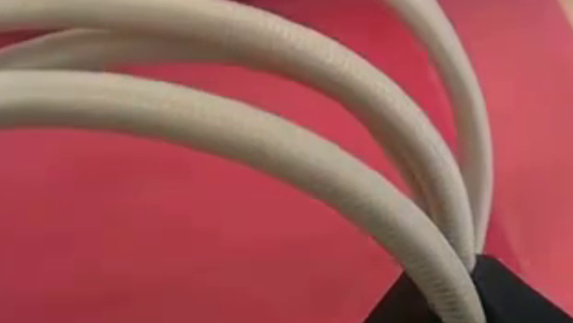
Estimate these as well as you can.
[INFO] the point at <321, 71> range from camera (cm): 7.9
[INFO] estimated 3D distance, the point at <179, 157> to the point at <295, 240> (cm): 4.7
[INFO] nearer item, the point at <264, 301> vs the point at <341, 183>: point at <341, 183>
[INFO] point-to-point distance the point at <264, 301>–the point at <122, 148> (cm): 6.8
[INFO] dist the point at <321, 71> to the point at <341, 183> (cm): 1.7
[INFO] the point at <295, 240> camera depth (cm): 20.0
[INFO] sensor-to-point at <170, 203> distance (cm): 20.1
